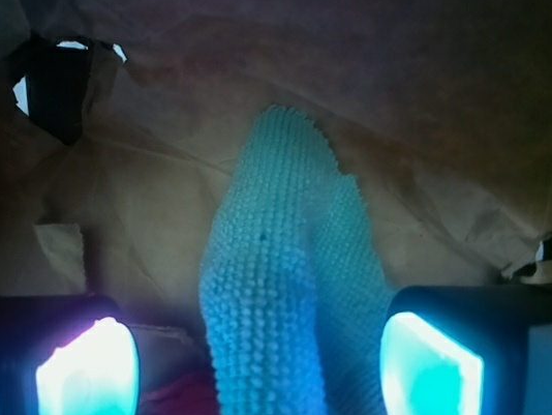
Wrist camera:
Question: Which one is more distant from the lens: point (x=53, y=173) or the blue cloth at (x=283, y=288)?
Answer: Point (x=53, y=173)

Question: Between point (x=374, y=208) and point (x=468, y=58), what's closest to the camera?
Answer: Point (x=468, y=58)

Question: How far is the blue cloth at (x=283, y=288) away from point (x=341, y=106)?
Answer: 6.1 centimeters

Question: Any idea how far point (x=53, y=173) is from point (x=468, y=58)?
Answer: 12.6 centimeters

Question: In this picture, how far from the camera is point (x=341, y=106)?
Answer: 10.2 centimeters

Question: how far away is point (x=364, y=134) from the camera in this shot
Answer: 10.9 centimeters

